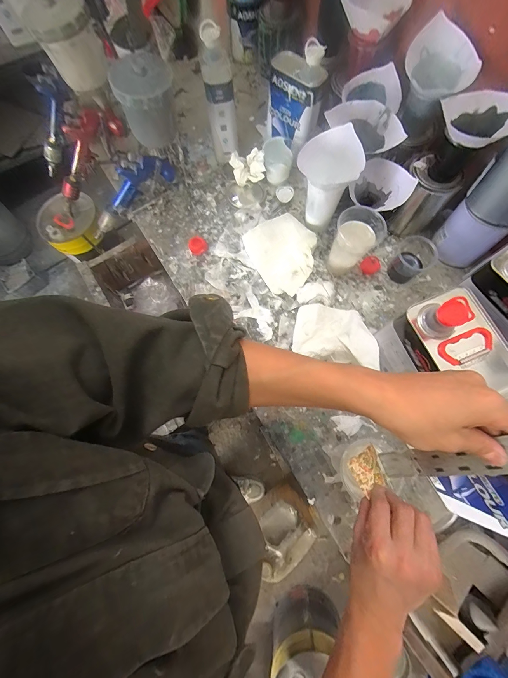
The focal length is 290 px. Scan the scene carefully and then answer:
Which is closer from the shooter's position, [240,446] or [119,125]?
[119,125]

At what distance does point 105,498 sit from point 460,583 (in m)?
1.11

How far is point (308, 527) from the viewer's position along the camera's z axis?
0.92 metres

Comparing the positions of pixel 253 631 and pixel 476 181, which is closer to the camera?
pixel 476 181

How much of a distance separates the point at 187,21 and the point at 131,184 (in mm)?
926

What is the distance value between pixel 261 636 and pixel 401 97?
1789 mm

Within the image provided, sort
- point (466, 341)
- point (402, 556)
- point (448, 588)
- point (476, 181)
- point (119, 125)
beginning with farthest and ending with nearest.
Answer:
1. point (448, 588)
2. point (119, 125)
3. point (476, 181)
4. point (466, 341)
5. point (402, 556)

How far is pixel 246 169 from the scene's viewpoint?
70.2 centimetres

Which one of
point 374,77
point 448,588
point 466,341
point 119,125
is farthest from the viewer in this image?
point 448,588

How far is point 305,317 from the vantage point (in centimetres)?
56.9

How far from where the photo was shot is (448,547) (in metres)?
0.85

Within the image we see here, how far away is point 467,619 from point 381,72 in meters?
1.39

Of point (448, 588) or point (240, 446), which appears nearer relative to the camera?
point (448, 588)

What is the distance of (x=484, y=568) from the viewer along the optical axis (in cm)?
82.7

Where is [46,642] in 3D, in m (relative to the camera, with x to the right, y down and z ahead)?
(-0.113, 0.165, 0.155)

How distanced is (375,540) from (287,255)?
509 mm

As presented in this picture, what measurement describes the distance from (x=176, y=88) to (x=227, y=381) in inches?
39.17

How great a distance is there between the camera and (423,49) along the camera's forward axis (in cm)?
50.1

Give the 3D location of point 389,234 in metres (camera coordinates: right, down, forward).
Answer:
(0.316, -0.243, 0.666)

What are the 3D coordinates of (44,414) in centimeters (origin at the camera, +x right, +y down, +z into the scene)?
(-14.1, 5.1, 19.2)

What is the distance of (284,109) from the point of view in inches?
25.01

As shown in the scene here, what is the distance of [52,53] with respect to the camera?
1.762 ft

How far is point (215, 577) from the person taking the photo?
24.3 cm
